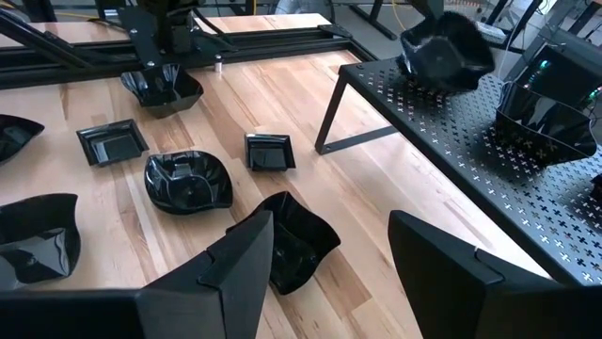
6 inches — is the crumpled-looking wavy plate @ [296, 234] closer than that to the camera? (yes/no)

No.

